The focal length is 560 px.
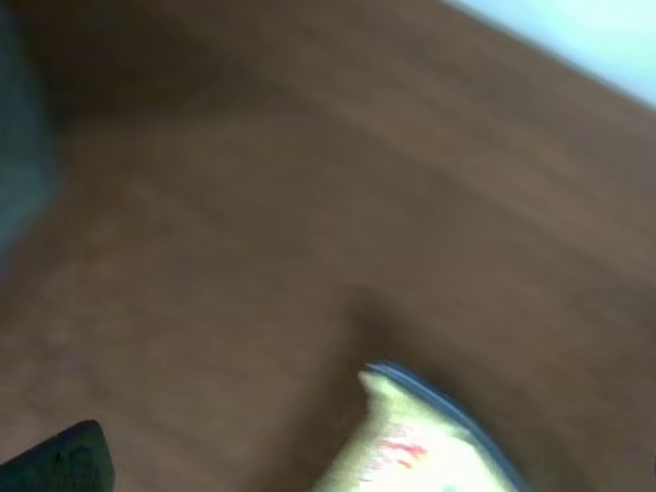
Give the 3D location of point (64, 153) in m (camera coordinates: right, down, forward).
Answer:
(-0.171, -0.060, 0.386)

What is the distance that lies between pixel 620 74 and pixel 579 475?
304 mm

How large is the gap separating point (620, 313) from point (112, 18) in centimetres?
42.1

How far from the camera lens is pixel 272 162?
388 mm

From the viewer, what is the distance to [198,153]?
38.9 centimetres

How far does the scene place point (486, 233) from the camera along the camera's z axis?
0.373 metres

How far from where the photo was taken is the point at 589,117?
1.358 feet

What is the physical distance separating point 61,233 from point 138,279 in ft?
0.191

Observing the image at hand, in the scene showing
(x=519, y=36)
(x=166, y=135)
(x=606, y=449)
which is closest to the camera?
(x=606, y=449)

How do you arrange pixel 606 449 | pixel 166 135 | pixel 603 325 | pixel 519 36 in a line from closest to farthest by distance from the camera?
1. pixel 606 449
2. pixel 603 325
3. pixel 166 135
4. pixel 519 36

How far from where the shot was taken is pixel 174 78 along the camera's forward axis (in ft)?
1.356

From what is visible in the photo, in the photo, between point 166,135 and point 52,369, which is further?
point 166,135

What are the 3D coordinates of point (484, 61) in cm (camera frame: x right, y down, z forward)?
(12.4, -14.6, 43.1)

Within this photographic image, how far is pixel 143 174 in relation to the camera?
381mm

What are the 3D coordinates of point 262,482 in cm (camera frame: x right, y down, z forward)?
(-3.5, 13.0, 31.0)

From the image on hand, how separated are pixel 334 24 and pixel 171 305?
249mm

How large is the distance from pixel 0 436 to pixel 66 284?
88mm

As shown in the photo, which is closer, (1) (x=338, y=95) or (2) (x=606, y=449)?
(2) (x=606, y=449)

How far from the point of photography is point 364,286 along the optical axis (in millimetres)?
355

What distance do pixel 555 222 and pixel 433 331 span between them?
0.121 meters

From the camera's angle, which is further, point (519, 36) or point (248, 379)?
point (519, 36)

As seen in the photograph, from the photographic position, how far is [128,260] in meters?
0.358

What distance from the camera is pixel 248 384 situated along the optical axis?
330 millimetres
